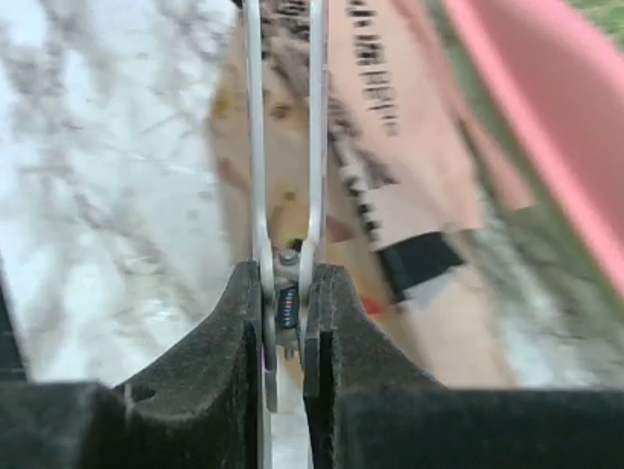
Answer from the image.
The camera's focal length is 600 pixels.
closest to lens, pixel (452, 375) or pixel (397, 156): Pixel (452, 375)
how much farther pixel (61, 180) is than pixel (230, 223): 3.1 in
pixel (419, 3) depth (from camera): 11.6 in
